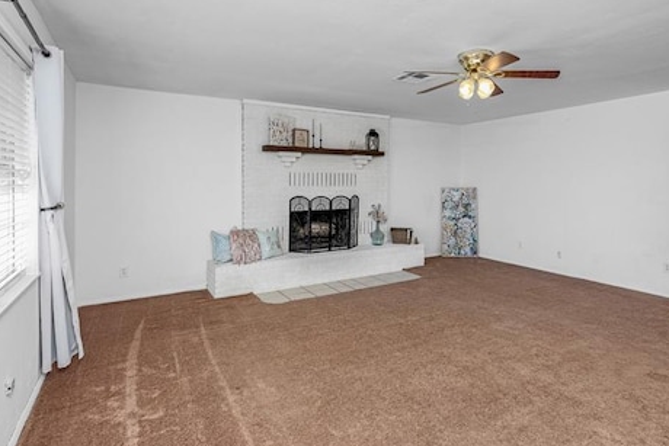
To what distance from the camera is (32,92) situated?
290cm

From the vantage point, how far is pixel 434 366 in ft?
9.74

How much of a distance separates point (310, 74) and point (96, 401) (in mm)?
3103

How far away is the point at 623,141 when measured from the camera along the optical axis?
4.64 m

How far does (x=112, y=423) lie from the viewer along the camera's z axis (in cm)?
253

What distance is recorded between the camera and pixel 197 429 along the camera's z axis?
2.41 metres

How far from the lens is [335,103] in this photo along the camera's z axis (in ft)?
18.2

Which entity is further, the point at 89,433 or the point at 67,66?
the point at 67,66

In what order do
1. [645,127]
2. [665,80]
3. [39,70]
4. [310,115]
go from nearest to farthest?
[39,70], [665,80], [645,127], [310,115]

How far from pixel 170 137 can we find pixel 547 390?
183 inches

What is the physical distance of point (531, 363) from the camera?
291cm

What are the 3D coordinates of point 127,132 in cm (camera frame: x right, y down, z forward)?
(-229, -104, 489)

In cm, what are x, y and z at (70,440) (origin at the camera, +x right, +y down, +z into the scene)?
(-134, 112, 239)

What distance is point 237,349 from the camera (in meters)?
3.46

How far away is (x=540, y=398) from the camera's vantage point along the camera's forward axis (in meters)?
2.46

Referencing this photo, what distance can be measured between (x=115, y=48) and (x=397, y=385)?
336 cm

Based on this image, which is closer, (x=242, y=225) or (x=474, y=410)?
(x=474, y=410)

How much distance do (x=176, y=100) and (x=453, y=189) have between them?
4.46 m

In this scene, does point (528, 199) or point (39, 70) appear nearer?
point (39, 70)

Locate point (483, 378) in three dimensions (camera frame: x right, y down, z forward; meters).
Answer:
(1.03, 1.06, 2.74)

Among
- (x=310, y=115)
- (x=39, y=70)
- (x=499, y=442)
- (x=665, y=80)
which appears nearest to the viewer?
(x=499, y=442)

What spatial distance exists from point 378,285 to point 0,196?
3774mm

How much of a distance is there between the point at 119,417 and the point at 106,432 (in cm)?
13
